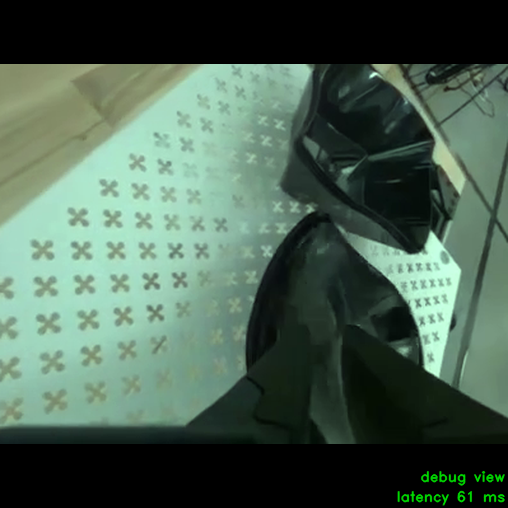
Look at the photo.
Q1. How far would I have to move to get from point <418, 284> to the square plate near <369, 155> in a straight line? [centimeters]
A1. About 8.6 cm apart.

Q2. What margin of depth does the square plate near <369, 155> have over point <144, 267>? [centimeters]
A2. 8.9 cm more distance.

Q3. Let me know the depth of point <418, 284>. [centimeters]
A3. The camera is 25.4 cm from point <418, 284>.

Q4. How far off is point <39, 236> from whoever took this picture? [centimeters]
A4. 13.2 cm or so.

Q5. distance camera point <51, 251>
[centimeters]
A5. Roughly 13.3 cm from the viewpoint.

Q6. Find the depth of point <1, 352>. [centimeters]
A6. Point <1, 352> sits about 11.8 cm away.

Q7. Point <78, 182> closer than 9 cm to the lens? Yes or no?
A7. no

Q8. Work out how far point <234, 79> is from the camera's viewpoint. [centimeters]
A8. I'd estimate 20.3 cm.

